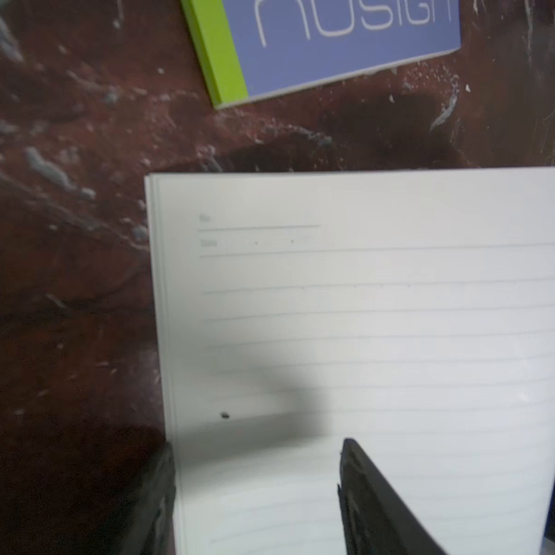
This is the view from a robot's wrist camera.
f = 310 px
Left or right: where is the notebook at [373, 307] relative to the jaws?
right
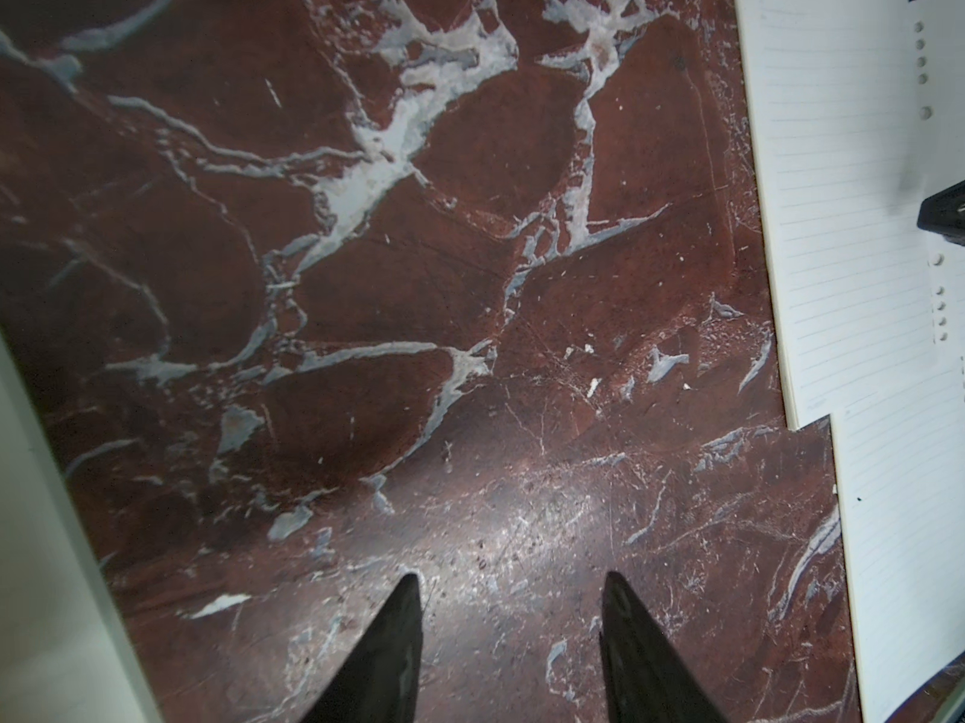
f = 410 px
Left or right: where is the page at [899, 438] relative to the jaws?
right
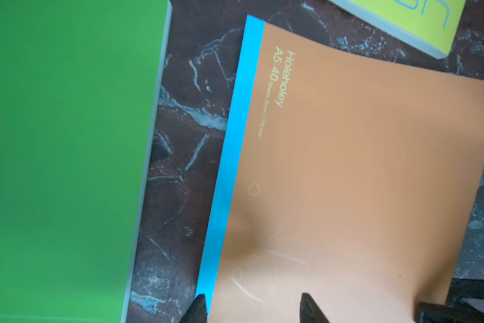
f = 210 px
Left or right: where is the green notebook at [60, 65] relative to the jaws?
left
